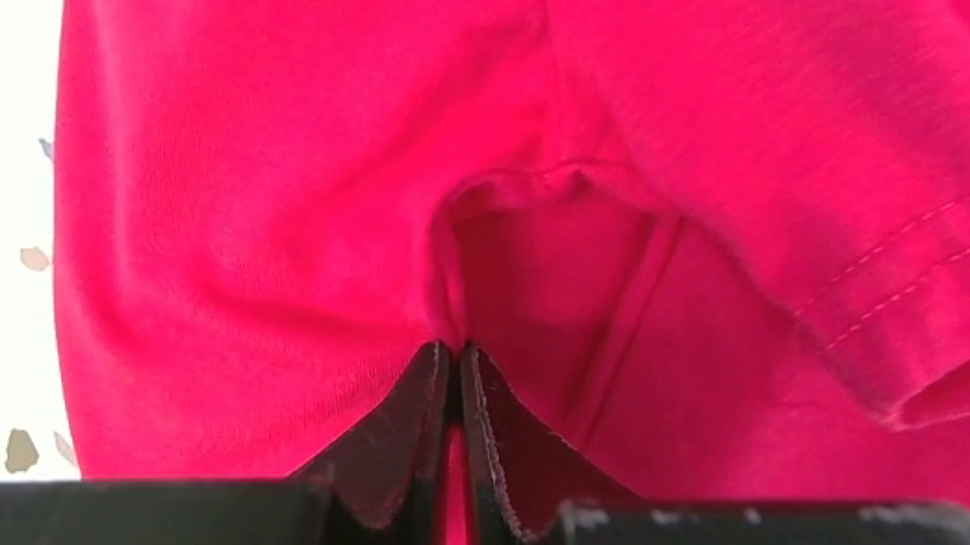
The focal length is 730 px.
How far is the pink cloth at 646,106 beyond where the jaws currently end, along the gripper axis, in millimetres? Answer: 13 millimeters ahead.
What's the left-right separation from the fingertips to the pink cloth at 646,106, in millimetres? Answer: Just about 31 millimeters to the right.
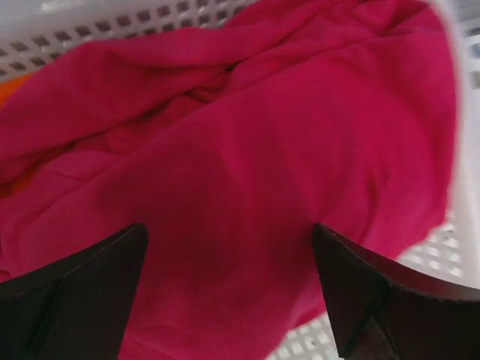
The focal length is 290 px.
How far is the cloth at 267,125 beyond where the jaws currently end, along the gripper axis, in millimetres? Answer: 41 millimeters ahead.
What's the left-right separation from the fingertips to the cloth at 267,125, in millimetres? Answer: Just about 20 millimeters to the right.
